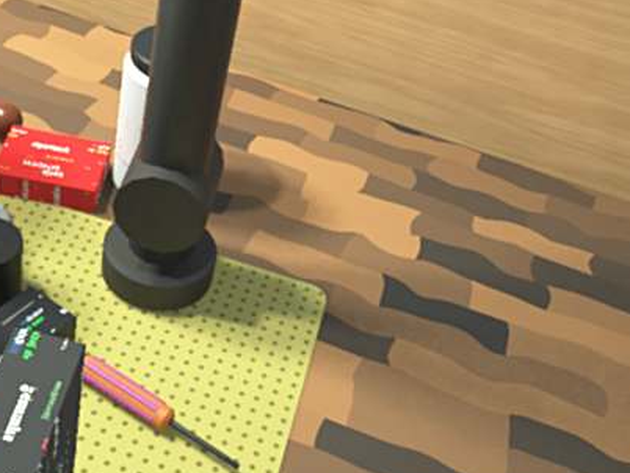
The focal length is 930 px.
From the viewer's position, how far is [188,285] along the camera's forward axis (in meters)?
0.717

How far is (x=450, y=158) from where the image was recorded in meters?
0.982

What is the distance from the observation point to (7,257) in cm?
65.1

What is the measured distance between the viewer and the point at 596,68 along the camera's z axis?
0.964 m

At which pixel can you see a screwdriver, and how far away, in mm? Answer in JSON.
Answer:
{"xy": [140, 401], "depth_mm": 640}

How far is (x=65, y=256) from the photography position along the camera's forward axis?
0.751 metres

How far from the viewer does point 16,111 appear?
2.731 ft

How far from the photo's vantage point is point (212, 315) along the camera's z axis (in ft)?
2.426

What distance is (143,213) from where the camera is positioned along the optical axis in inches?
26.38
